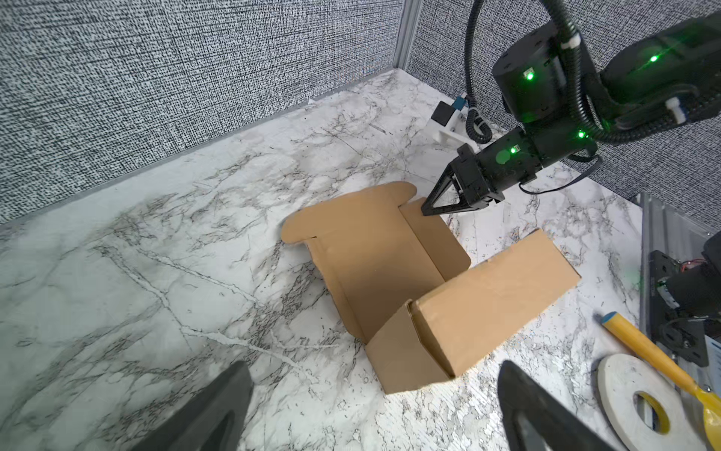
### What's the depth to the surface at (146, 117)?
38.0 cm

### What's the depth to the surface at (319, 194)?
41.6 cm

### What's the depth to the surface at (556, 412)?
6.9 cm

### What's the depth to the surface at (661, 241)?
51.7 cm

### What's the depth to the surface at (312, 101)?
57.2 cm

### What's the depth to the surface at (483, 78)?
69.4 cm

